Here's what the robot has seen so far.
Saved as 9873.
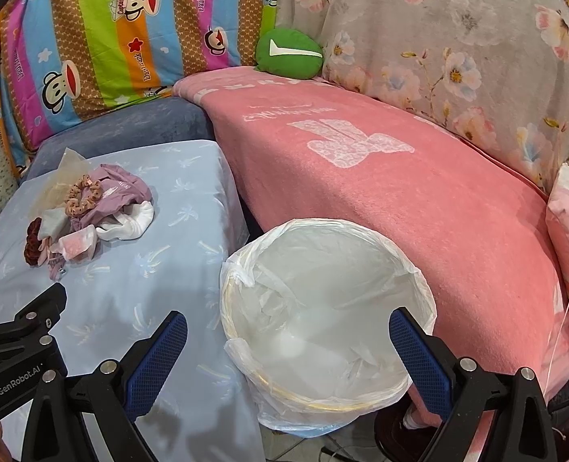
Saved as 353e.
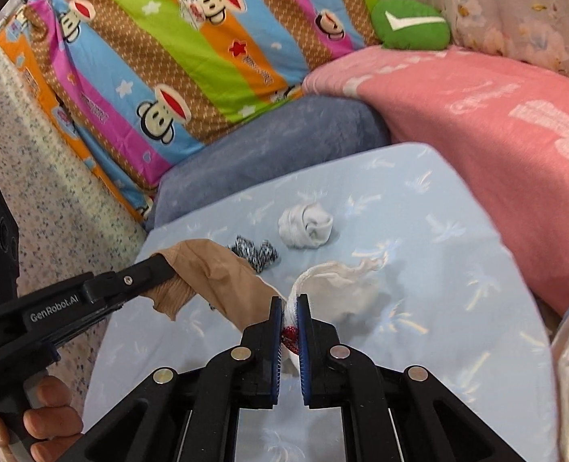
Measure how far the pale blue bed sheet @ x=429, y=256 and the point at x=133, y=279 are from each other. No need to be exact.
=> 26 centimetres
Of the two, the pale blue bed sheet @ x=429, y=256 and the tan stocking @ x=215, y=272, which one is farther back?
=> the pale blue bed sheet
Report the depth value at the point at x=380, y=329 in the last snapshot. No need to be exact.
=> 20 centimetres
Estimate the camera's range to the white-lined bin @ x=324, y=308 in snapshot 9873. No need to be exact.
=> 44 centimetres
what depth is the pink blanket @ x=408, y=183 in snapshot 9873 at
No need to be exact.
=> 41 centimetres
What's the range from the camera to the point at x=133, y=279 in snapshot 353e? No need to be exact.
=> 12 centimetres
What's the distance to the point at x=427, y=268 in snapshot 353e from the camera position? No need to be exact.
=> 22 centimetres
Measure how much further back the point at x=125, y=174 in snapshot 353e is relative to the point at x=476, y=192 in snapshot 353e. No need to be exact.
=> 44 centimetres
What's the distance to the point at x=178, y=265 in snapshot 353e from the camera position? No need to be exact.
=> 15 centimetres
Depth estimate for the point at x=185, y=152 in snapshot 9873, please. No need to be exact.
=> 51 centimetres
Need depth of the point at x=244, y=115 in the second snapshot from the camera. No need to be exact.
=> 89 centimetres
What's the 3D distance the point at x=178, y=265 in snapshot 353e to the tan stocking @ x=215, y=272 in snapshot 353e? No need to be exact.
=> 3 centimetres
